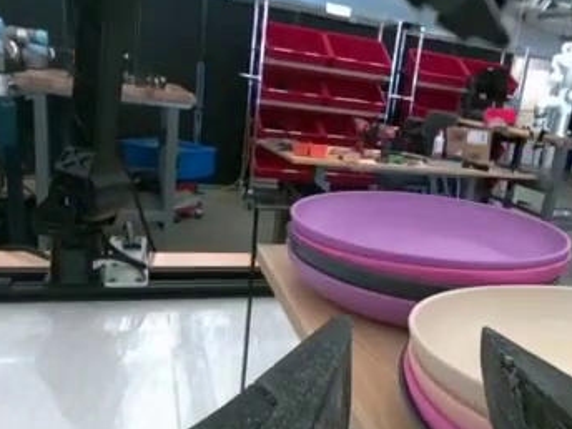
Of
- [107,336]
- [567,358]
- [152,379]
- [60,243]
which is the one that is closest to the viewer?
[567,358]

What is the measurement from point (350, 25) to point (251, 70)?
0.933 m

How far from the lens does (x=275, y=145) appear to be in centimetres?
336.8

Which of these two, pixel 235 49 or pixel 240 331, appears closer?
pixel 240 331

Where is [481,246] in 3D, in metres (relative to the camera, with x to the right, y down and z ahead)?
(0.147, 0.024, 0.389)

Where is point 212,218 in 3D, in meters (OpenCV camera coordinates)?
(-0.501, 0.033, 3.834)

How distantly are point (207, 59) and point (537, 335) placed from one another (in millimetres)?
4367

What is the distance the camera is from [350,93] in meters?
4.462

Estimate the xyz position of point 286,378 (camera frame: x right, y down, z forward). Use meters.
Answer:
(0.000, 0.024, 0.077)

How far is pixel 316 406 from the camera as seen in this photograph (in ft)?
0.224

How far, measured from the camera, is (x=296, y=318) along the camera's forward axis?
325 mm

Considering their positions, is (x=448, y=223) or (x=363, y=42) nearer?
(x=448, y=223)

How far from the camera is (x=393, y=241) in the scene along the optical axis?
390 millimetres

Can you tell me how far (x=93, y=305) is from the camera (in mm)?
641

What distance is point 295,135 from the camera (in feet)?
14.262

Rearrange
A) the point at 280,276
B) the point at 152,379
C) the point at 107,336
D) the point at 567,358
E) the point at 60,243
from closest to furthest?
the point at 567,358 → the point at 280,276 → the point at 152,379 → the point at 107,336 → the point at 60,243

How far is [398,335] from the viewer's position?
0.299 meters

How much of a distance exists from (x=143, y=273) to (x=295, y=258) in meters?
0.388

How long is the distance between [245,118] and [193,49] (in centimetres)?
64.5

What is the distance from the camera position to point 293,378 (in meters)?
0.077

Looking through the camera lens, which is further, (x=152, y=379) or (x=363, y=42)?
(x=363, y=42)

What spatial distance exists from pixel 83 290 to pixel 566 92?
3.341 metres

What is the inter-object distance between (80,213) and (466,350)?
0.518 meters
